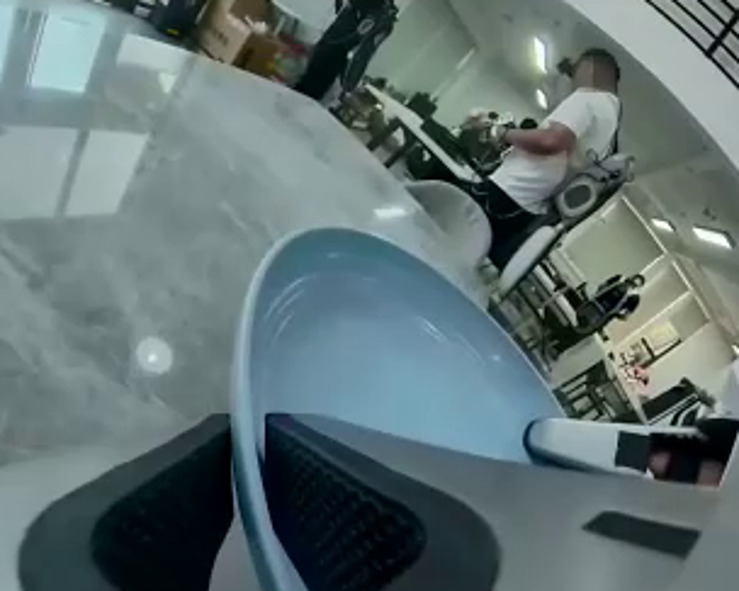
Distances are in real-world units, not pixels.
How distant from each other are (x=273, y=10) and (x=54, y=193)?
10.939 feet

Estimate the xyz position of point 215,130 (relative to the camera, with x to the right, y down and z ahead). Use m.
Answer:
(-0.184, -0.207, 0.398)

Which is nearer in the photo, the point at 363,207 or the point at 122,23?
the point at 363,207

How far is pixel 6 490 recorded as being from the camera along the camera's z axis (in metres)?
0.100

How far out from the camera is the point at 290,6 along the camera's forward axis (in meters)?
2.920

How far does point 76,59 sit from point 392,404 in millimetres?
474

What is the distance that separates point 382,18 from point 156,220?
3329 mm

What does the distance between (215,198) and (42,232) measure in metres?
0.174

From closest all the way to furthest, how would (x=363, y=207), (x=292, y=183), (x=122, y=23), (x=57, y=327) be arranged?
(x=57, y=327)
(x=292, y=183)
(x=363, y=207)
(x=122, y=23)

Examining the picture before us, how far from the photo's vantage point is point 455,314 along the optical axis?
0.674 ft

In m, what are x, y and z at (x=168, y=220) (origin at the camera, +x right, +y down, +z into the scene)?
(-0.159, -0.059, 0.259)

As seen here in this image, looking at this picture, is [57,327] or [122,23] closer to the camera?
[57,327]

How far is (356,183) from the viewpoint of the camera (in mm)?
624

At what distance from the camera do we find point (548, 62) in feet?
14.152

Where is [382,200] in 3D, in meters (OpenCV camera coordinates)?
(0.028, -0.169, 0.663)

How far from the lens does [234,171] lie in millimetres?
371

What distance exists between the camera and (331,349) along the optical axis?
159 millimetres

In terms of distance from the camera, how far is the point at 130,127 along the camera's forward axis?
282mm

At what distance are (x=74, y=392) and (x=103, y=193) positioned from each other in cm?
16.1

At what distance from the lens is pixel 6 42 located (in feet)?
0.663

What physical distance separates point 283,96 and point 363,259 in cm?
65.5

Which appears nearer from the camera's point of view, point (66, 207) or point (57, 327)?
point (57, 327)

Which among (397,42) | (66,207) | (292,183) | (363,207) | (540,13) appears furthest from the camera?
(397,42)
